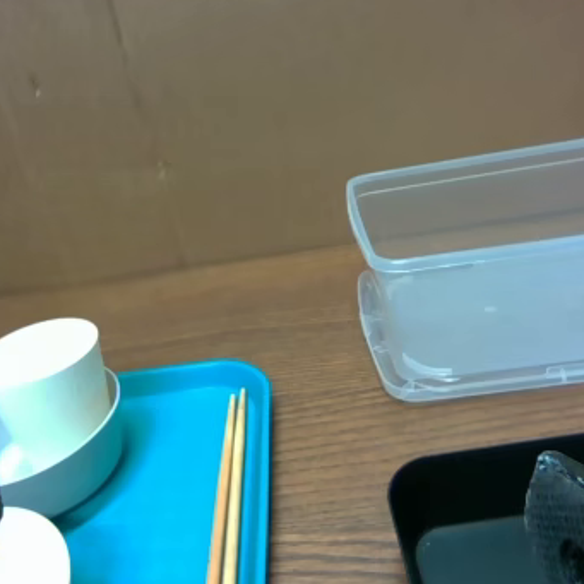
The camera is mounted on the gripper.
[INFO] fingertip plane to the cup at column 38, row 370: 21.5 cm.
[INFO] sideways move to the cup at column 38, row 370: 13.9 cm left.
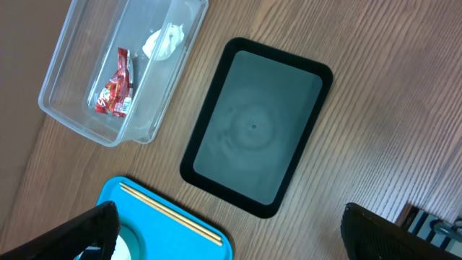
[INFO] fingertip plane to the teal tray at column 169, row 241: 26.1 cm.
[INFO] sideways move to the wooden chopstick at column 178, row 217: 10.1 cm left.
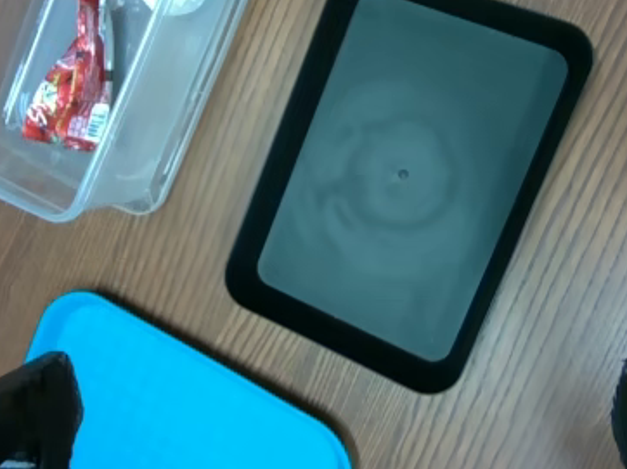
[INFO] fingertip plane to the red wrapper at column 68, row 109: 36.5 cm.
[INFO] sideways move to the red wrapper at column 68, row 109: 22.7 cm left.
